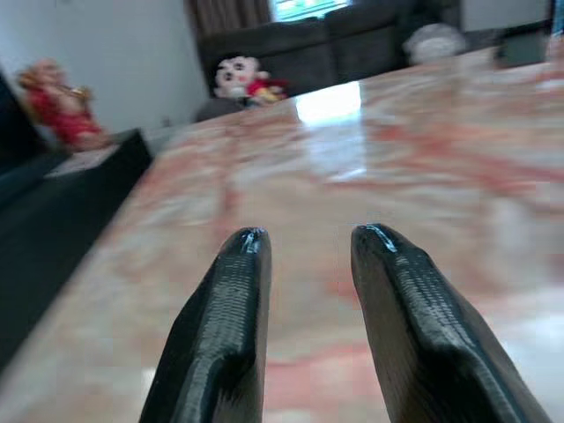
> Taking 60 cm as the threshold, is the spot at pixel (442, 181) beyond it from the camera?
No.
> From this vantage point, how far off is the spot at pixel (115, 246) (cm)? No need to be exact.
37 cm.
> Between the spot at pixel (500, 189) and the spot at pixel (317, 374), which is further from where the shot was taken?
The spot at pixel (500, 189).
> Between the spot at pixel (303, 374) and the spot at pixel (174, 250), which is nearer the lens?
The spot at pixel (303, 374).
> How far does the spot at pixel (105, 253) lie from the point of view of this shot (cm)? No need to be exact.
36 cm.
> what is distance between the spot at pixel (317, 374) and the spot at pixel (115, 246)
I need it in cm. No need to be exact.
27 cm.
